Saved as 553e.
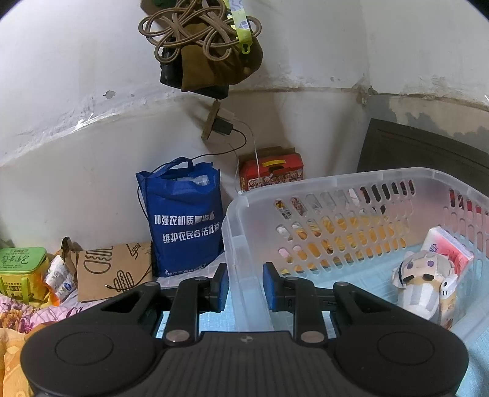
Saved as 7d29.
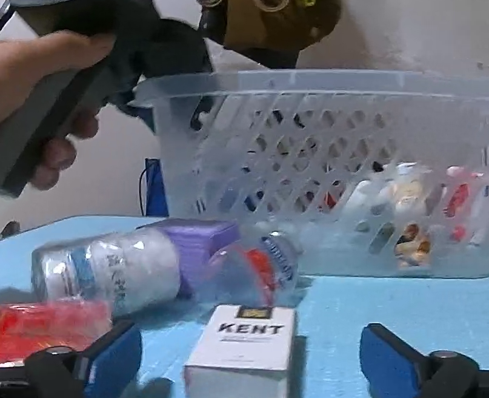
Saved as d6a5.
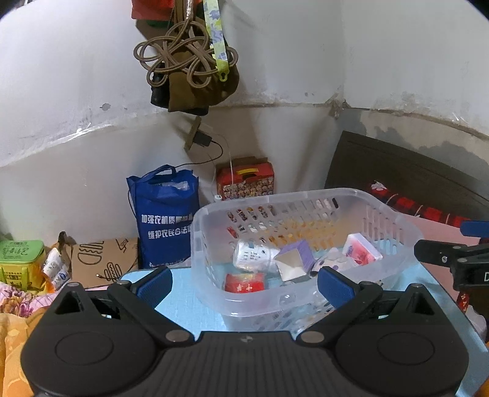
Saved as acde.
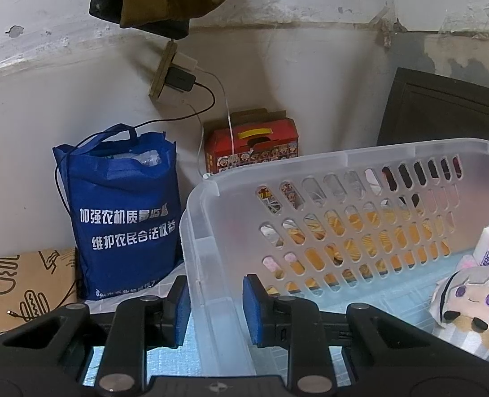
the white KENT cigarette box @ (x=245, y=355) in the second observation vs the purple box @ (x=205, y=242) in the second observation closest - The white KENT cigarette box
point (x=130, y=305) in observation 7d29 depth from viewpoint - 19 centimetres
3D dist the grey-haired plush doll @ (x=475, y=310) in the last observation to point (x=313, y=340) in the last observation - 16 centimetres
